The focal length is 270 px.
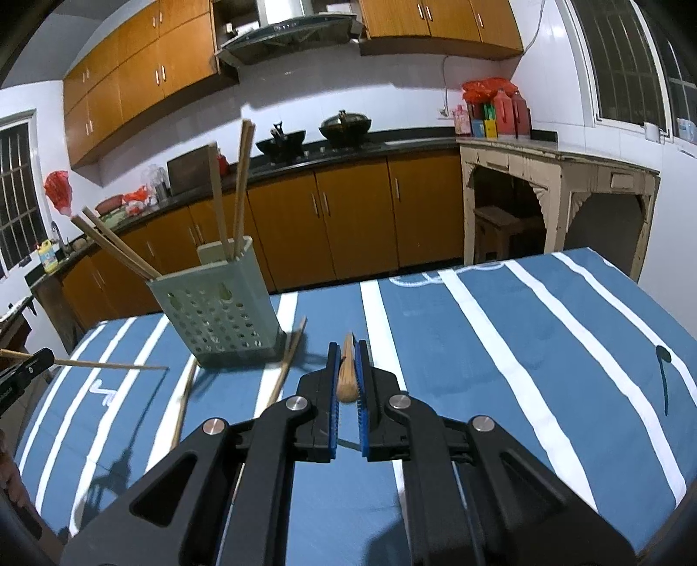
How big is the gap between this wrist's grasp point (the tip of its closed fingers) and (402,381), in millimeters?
157

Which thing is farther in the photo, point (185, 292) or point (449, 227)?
point (449, 227)

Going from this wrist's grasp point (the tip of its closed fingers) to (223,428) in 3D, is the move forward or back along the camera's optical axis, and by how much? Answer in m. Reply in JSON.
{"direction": "back", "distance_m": 0.065}

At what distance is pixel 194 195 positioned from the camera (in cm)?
129.9

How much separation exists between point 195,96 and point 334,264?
1597 mm

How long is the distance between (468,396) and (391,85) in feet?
6.455

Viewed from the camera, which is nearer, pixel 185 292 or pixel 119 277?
pixel 185 292

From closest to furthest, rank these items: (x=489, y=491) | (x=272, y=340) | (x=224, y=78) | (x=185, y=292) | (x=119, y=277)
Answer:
(x=489, y=491) < (x=185, y=292) < (x=272, y=340) < (x=224, y=78) < (x=119, y=277)

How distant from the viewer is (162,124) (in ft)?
4.845

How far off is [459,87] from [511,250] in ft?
4.430

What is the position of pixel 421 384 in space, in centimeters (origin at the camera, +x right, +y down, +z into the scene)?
(7.4, 10.4, 25.3)

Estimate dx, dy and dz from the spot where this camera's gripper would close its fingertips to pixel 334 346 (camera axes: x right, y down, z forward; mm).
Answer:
(-7, -8, -13)

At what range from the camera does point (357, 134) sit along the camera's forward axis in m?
1.401

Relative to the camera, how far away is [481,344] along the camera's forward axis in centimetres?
28.1

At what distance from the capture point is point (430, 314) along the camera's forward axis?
345 millimetres

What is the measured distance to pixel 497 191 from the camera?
1.311m

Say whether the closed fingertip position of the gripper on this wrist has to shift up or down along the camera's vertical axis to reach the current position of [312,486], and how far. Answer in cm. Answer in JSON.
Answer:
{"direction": "down", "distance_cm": 13.2}

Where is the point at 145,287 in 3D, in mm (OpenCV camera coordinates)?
(-1475, 37, 1552)

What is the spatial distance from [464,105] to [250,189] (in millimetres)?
1610

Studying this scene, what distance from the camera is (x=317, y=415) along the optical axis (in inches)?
3.04

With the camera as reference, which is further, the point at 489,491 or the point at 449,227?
the point at 449,227

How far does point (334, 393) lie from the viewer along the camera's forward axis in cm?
8.9

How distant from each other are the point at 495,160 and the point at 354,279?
105.2cm

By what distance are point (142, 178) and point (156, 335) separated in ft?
6.486

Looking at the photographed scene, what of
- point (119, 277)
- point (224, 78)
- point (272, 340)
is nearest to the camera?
point (272, 340)

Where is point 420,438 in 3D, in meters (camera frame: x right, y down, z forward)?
(0.020, 0.042, 0.063)

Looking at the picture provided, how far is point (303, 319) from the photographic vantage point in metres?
0.374
